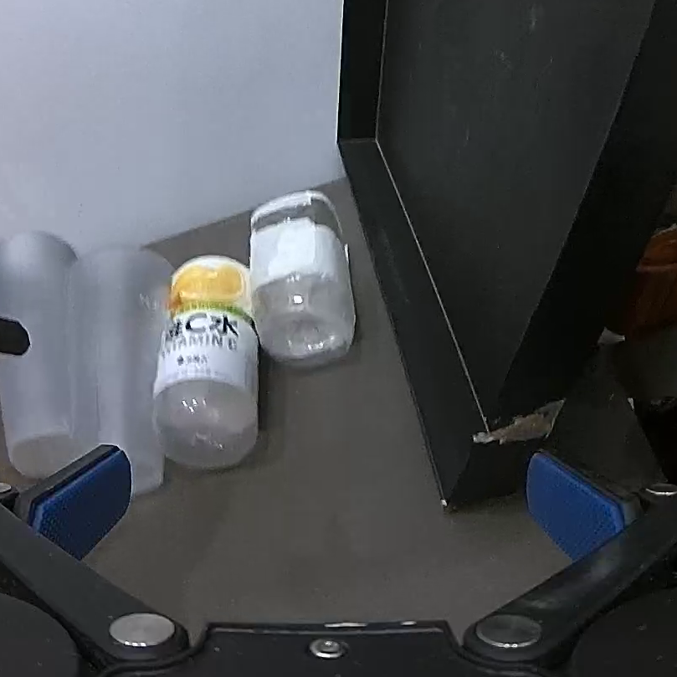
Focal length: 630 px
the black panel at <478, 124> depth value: 30.3 centimeters
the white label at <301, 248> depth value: 37.6 centimeters
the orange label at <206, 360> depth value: 33.9 centimeters
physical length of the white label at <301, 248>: 5.9 centimeters
